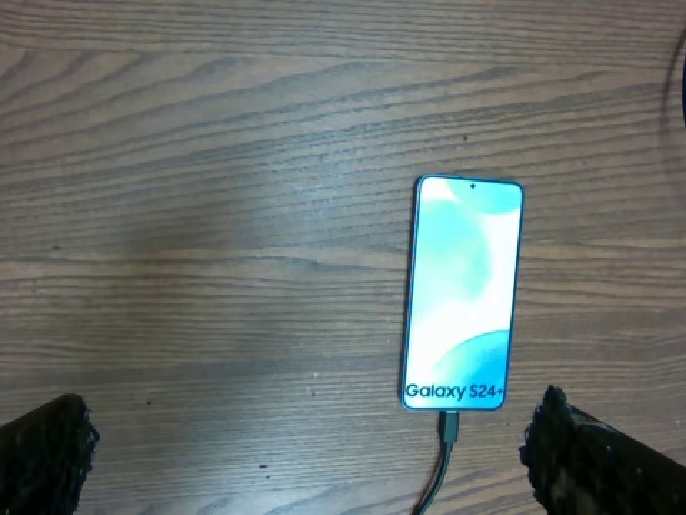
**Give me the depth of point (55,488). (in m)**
Approx. 0.081 meters.

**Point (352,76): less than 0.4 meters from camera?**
Yes.

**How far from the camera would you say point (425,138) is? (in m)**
Approx. 0.312 meters.

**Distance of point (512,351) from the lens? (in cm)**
Approx. 33.6 centimeters.

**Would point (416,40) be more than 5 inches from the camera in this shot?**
Yes.

